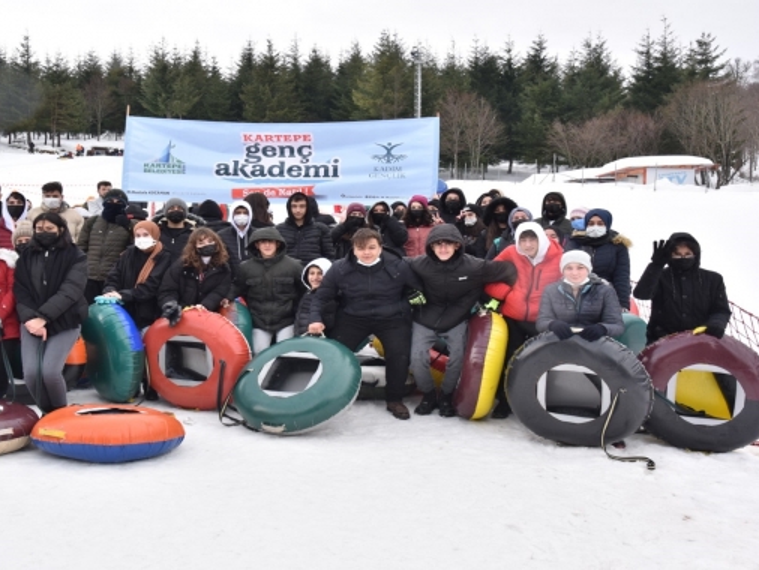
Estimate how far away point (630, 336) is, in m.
5.38
